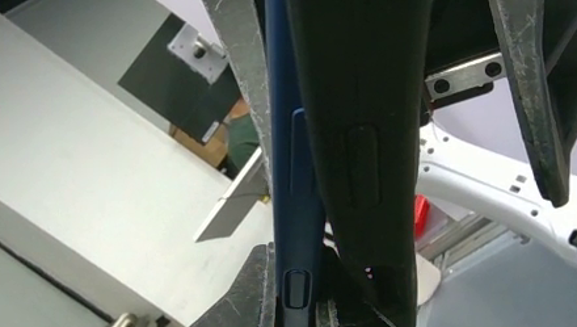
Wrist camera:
Q: By what amount is the spot at pixel (x=117, y=11) deeper than the spot at pixel (x=164, y=174)? Answer in m.
A: 0.49
Q: How much is the distance from the spot at pixel (x=92, y=176) to the spot at pixel (x=199, y=11)? Answer in m.
A: 1.85
Q: How far from the camera would you say the spot at pixel (x=17, y=49) is? Answer in m.
A: 2.89
Q: How much further from the lens than the spot at pixel (x=199, y=11) is the spot at pixel (x=92, y=176)? Answer in m.
A: 1.65
Q: Depth reading at the spot at pixel (x=9, y=113)? Answer in m.
A: 2.67
Q: Where along the depth axis is the spot at pixel (x=49, y=289), counting from the camera? Answer in m.
A: 2.57
